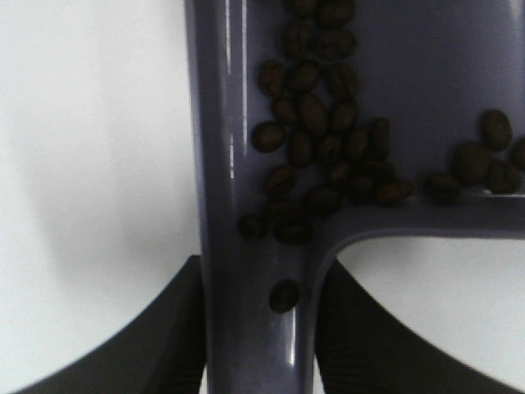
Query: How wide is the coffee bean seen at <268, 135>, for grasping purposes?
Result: 1.0 cm
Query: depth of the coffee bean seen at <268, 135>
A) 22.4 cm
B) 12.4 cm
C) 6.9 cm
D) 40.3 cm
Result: B
